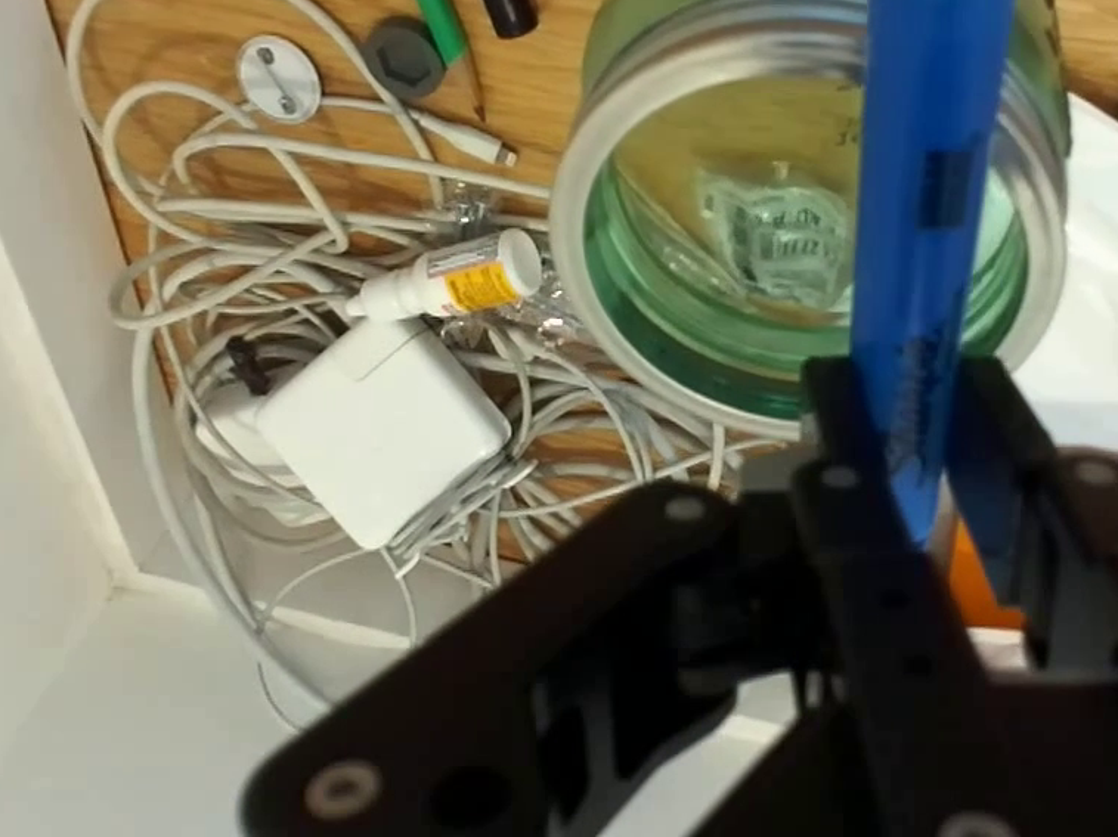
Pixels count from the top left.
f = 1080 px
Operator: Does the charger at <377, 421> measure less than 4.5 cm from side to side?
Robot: No.
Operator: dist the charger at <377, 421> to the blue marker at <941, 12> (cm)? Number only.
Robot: 33.5
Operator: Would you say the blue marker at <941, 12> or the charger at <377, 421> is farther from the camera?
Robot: charger
